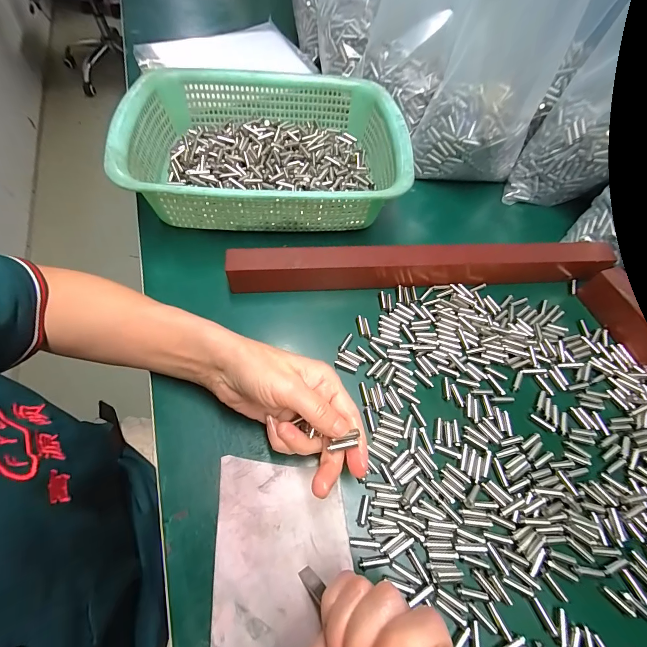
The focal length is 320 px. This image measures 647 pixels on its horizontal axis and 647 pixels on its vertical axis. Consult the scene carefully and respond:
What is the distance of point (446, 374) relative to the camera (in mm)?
295

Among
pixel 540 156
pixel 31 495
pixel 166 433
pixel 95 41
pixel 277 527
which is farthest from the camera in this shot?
pixel 95 41

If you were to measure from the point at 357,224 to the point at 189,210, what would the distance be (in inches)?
6.98

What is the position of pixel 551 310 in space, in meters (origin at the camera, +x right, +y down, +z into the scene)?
(0.238, -0.014, 0.335)

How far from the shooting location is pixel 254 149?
399mm

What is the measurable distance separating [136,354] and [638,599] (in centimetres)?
40.0

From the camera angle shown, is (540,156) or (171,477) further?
(540,156)

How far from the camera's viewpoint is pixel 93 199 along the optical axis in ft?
5.16

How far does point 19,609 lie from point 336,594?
142 mm

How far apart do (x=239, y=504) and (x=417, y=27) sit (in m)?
0.53

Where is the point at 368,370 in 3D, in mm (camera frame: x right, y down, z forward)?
(41, 43, 292)

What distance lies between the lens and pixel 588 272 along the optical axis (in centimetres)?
34.4

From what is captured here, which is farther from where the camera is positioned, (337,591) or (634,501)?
(634,501)

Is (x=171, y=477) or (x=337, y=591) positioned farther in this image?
(x=171, y=477)

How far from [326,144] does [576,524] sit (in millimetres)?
452

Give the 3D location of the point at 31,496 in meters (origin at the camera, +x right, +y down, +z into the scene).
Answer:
(-0.142, 0.084, 0.156)

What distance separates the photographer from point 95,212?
1597mm

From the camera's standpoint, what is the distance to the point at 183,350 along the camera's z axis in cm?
24.0

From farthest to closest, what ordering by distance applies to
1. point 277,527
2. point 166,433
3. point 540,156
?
point 540,156, point 166,433, point 277,527

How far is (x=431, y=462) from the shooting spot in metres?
0.26

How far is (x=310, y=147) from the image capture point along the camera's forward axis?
40.4cm

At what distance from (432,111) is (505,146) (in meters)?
0.10

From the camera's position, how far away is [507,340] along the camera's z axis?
1.023ft
